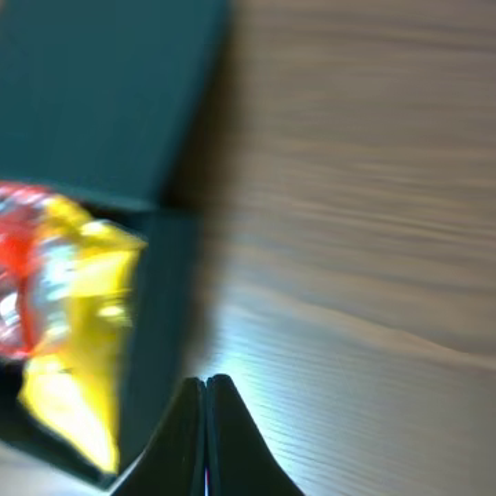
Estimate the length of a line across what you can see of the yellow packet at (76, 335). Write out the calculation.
Actual size ≈ 15.1 cm
Edges: (64, 439), (91, 219)
Apparent size = sqrt((91 - 64)^2 + (439 - 219)^2) = 222 px
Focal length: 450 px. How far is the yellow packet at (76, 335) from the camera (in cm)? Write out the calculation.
Distance from the camera = focal length * actual size / apparent size = 450 * 15.1 / 222 = 30.6 cm
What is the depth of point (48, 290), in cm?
30.5
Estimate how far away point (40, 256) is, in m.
0.314
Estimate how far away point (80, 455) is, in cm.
32.3
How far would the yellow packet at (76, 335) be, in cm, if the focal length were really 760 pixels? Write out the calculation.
Distance from the camera = focal length * actual size / apparent size = 760 * 15.1 / 222 = 51.7 cm
